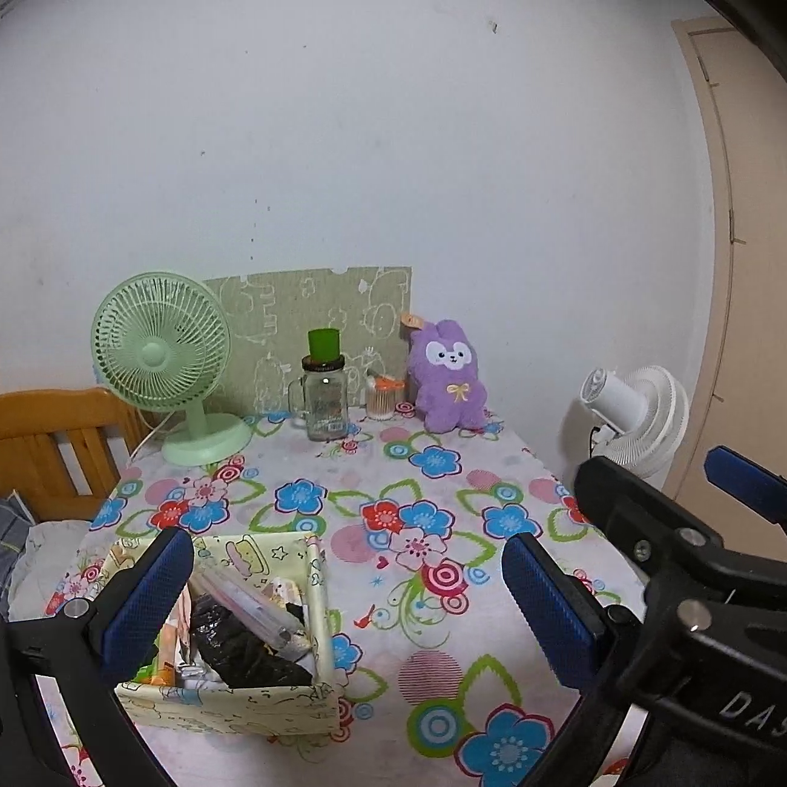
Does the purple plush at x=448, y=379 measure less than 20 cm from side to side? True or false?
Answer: True
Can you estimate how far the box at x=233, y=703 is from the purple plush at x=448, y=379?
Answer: I'd say 59 cm.
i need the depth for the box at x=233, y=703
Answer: The camera is 18 cm from the box at x=233, y=703.
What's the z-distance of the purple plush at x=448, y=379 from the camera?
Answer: That's 65 cm.
